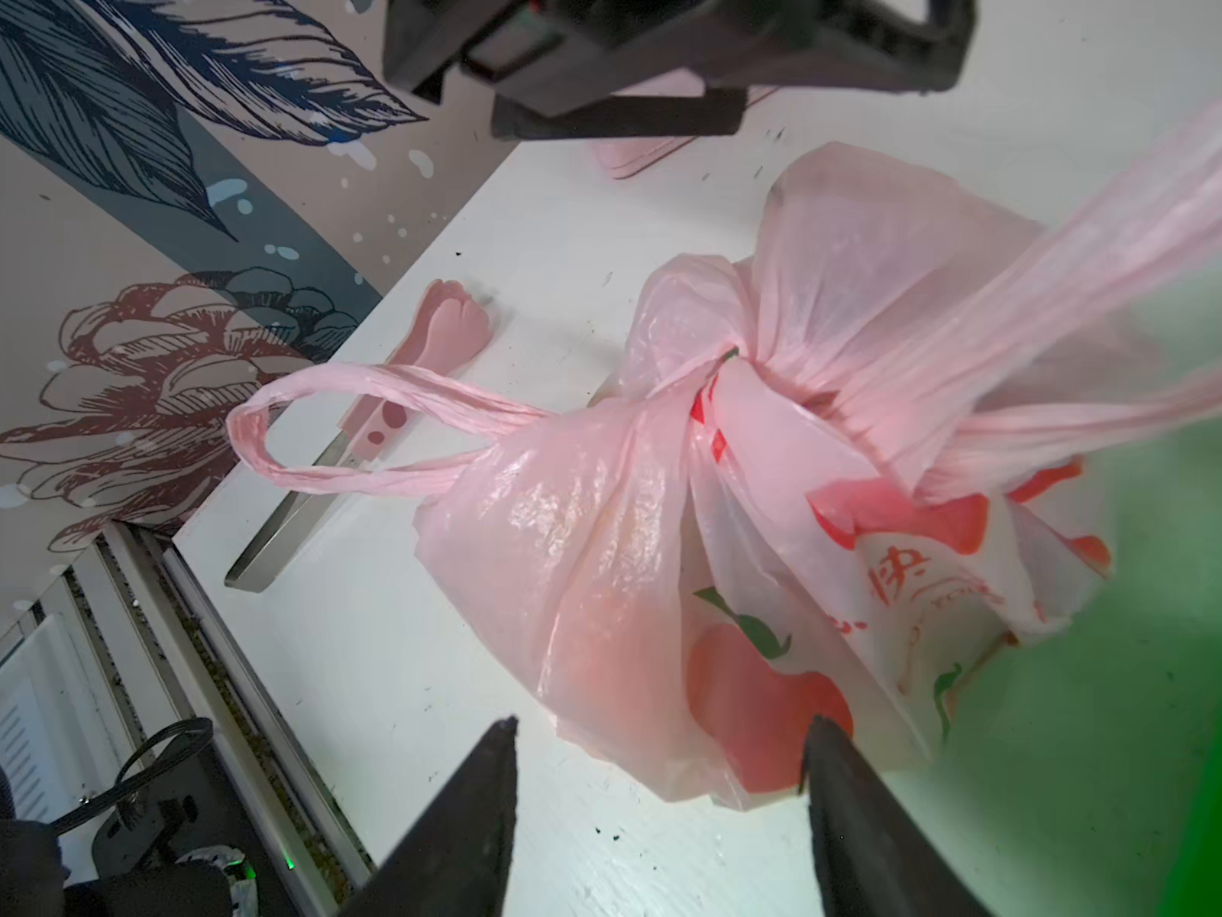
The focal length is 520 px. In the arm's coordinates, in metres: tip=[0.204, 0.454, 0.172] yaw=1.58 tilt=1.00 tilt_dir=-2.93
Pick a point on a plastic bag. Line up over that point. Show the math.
Plastic bag: pixel (614, 556)
Where the gripper would land: (766, 746)
Offset right in the picture ≈ -0.020 m
Offset up in the picture ≈ 0.042 m
Picture right, in the arm's axes = (cos(yaw), sin(yaw)) = (cos(1.58), sin(1.58)) = (-0.009, 1.000)
Picture up, in the arm's axes = (-sin(yaw), cos(yaw)) = (-1.000, -0.009)
Move = offset right · picture right + offset up · picture up = -0.020 · (-0.009, 1.000) + 0.042 · (-1.000, -0.009) = (-0.042, -0.020) m
Goal = tip + move = (0.204, 0.454) + (-0.042, -0.020) = (0.162, 0.434) m
Length of the move = √((-0.042)² + (-0.020)²) = 0.047 m
Lined up to begin with (within 0.02 m)? 0.047 ≥ 0.02, so no
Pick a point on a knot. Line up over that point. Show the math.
Knot: pixel (732, 373)
Where the gripper would land: (766, 746)
Offset right in the picture ≈ 0.019 m (as if seen from straight overhead; perspective puts the point's pixel left of the landing spot)
Offset up in the picture ≈ 0.079 m
Picture right, in the arm's axes = (cos(yaw), sin(yaw)) = (cos(1.58), sin(1.58)) = (-0.009, 1.000)
Picture up, in the arm's axes = (-sin(yaw), cos(yaw)) = (-1.000, -0.009)
Move = offset right · picture right + offset up · picture up = 0.019 · (-0.009, 1.000) + 0.079 · (-1.000, -0.009) = (-0.079, 0.018) m
Goal = tip + move = (0.204, 0.454) + (-0.079, 0.018) = (0.125, 0.472) m
Length of the move = √((-0.079)² + 0.018²) = 0.081 m
Lined up to begin with (within 0.02 m)? 0.081 ≥ 0.02, so no
